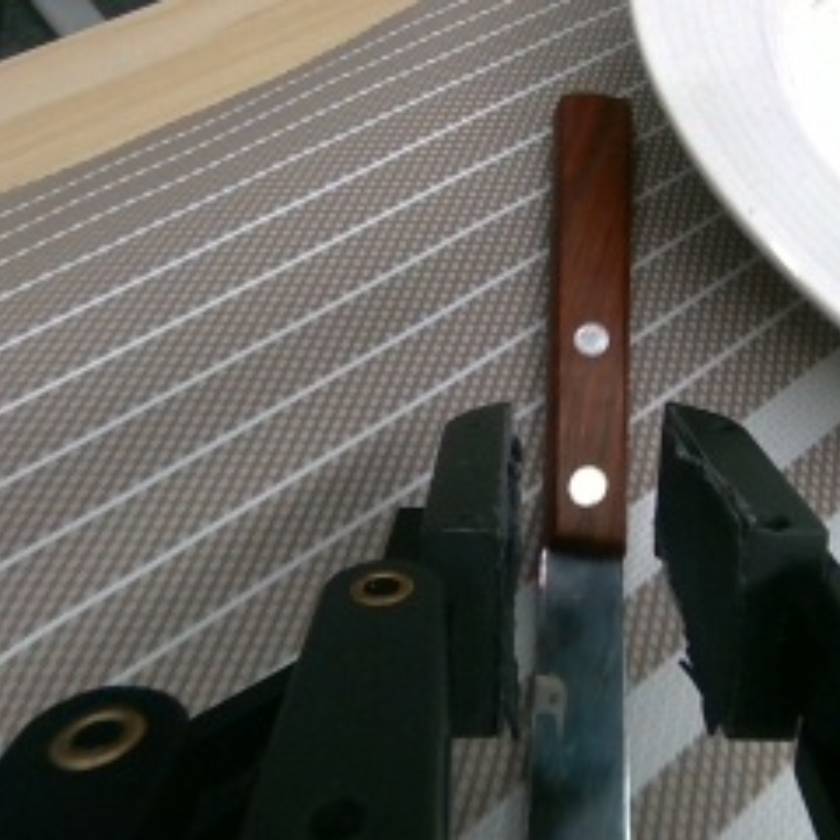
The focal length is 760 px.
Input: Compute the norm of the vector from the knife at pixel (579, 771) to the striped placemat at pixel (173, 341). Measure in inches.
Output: about 3.9 in
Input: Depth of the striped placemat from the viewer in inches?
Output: about 5.4 in
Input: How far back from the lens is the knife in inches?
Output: about 4.3 in
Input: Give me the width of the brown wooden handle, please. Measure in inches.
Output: about 0.5 in
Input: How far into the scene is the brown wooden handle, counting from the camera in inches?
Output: about 5.6 in
